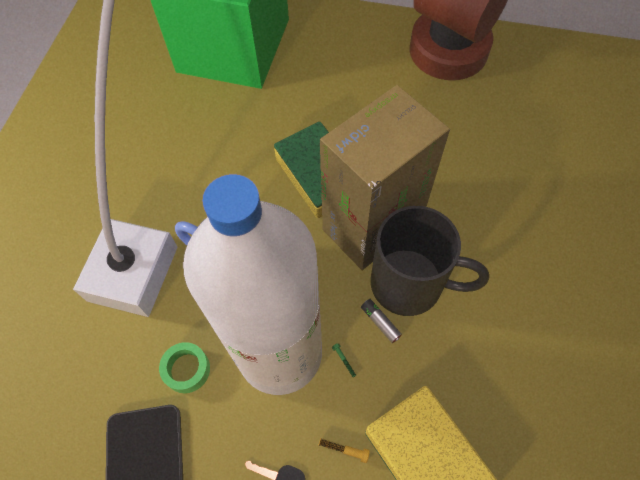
[request] Can you measure the bottle at [257, 285] to the bolt at [346, 450], in centimeters?
[reply] Approximately 26.3 cm
[request] Say how far the mug at [419, 255] is from the battery at [381, 321]. Use centimeters.
[reply] Approximately 9.2 cm
[request] How far off is the bolt at [346, 450] from whoever took this picture, in centimeters?
[reply] Approximately 52.3 cm
[request] How far is the battery at [381, 321] from me, looking through this camera, in centimeters?
[reply] Approximately 57.4 cm
[request] How distant is point [424, 474] from point [6, 79], in centimeters?
[reply] Approximately 165.8 cm
[request] Can you tell me which is farther away, the mug at [419, 255] or the bottle at [257, 285]?
[reply] The mug
[request] How far does point [419, 133] lie from the point of view of this shot, in centimeters?
[reply] Approximately 48.2 cm
[request] Check whether the distance from the camera to point [165, 21] exceeds 30 cm. (Y/N)
[reply] Y
